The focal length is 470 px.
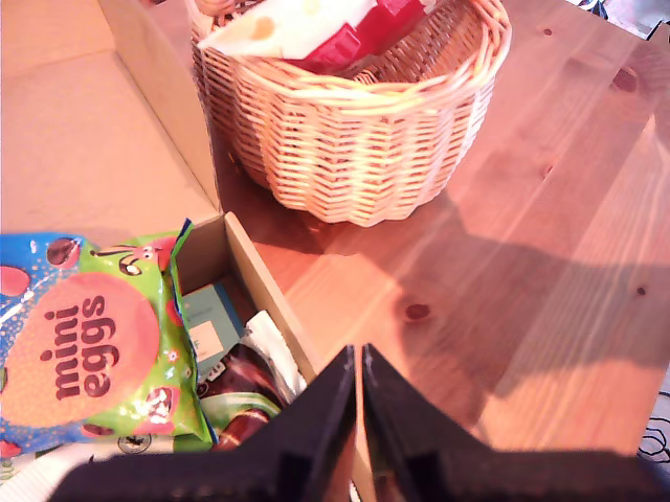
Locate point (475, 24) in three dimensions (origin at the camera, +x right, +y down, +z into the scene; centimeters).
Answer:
(8.5, -14.7, 30.2)

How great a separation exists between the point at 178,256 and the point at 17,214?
0.271 ft

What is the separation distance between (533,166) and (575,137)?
0.192 feet

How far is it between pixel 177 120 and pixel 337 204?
0.102 m

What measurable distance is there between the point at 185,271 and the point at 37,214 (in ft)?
0.259

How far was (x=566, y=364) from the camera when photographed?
0.998 feet

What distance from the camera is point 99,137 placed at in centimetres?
27.9

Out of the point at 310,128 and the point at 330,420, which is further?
the point at 310,128

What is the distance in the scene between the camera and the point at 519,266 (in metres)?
0.339

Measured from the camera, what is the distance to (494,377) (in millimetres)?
295

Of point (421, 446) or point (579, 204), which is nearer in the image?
point (421, 446)

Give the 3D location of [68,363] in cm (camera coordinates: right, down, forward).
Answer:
(-11.3, 4.4, 19.7)

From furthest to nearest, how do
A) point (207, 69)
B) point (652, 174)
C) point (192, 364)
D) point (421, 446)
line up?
1. point (652, 174)
2. point (207, 69)
3. point (192, 364)
4. point (421, 446)

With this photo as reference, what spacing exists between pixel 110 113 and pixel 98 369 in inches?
6.60

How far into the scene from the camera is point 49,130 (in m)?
0.283

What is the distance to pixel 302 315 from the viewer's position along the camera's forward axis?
0.987 feet

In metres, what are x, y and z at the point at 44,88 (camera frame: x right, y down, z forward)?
(-0.191, -0.108, 0.305)

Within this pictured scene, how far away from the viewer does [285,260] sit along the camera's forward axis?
1.047 feet

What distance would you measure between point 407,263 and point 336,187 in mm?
82

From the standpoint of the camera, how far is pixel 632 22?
5.802ft

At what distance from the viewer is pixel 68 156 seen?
0.890 ft

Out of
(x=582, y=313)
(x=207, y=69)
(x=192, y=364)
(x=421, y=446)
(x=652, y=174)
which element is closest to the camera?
(x=421, y=446)

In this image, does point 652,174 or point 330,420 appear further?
point 652,174
